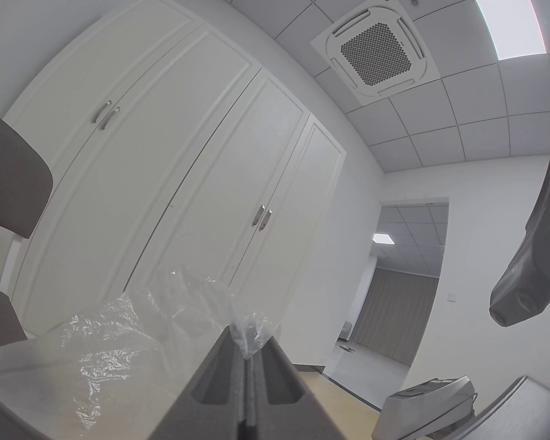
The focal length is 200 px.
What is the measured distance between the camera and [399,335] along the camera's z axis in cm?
522.9

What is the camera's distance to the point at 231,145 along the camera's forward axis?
85.7cm

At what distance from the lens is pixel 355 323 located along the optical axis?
19.057ft

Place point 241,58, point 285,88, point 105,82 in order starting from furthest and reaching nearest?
point 285,88 > point 241,58 > point 105,82

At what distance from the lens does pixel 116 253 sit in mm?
586

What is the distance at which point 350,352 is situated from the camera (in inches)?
162.36

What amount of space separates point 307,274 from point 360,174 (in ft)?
4.787

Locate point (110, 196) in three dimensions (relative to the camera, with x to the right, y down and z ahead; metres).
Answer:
(-0.579, -0.087, 0.572)

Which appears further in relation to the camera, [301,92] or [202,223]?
[301,92]

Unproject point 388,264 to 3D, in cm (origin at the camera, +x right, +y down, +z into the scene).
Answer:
(377.6, 141.7, 623.5)

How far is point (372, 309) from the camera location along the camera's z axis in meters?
6.009

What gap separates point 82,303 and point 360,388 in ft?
9.672

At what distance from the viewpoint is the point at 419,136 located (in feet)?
6.788

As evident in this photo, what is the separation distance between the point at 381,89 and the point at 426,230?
3.146 metres

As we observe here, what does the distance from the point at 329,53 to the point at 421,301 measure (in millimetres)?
6821

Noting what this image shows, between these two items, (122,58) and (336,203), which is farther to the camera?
(336,203)

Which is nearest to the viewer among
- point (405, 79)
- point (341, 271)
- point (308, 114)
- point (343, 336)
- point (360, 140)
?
point (308, 114)

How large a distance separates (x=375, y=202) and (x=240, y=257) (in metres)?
2.420

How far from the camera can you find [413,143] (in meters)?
2.209

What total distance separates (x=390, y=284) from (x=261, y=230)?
6.792m

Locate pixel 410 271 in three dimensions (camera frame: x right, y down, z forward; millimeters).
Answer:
(4470, 1639, 5970)

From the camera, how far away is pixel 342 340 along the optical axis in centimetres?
545.9

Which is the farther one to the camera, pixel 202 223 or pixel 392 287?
pixel 392 287
